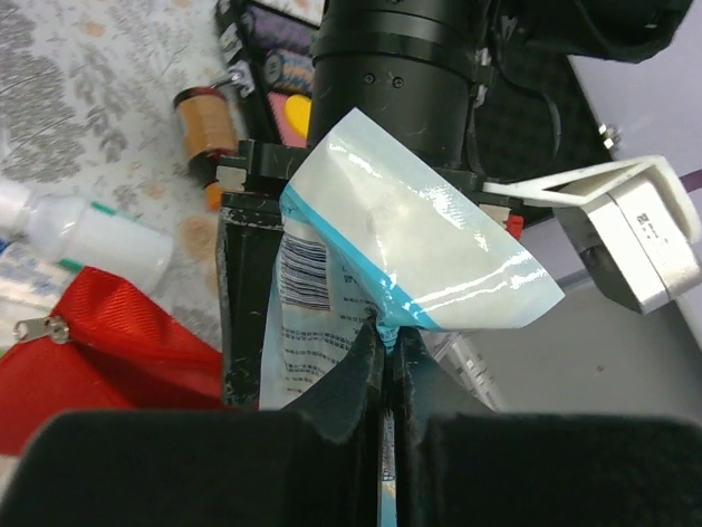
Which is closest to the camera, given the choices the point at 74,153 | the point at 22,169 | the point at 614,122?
the point at 22,169

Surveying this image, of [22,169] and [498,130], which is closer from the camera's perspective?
[22,169]

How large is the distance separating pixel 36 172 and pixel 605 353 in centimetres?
43.0

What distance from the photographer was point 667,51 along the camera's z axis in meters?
0.485

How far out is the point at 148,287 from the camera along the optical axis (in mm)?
335

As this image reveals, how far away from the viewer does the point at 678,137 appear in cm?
47.6

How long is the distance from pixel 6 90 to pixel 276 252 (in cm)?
29.4

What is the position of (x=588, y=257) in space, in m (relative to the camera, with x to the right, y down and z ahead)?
(0.085, -0.002, 0.166)

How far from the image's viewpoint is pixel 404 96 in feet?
0.497

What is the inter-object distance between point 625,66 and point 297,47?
0.365 m

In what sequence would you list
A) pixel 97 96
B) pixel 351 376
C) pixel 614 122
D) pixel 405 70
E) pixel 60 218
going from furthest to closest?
pixel 614 122 > pixel 97 96 > pixel 60 218 > pixel 405 70 > pixel 351 376

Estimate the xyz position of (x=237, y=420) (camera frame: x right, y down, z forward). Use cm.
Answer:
(-0.8, 1.1, 3.5)

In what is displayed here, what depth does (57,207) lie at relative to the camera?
30.4 cm

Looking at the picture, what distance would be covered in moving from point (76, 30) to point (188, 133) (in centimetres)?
11.8

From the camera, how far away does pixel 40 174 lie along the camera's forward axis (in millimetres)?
343

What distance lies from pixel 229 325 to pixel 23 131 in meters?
0.264

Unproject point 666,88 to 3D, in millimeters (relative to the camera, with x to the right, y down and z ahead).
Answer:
(336, -186, 485)

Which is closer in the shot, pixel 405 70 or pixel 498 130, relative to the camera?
pixel 405 70

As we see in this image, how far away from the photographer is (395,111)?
15.2 cm

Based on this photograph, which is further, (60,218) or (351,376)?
(60,218)

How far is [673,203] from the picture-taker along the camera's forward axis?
0.144 m

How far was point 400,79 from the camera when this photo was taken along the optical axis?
15.1 centimetres

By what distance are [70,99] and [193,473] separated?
42.0cm
